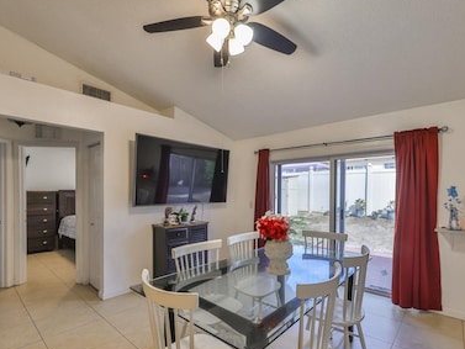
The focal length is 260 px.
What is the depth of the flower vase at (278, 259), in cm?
207.4
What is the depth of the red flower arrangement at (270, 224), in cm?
203.3
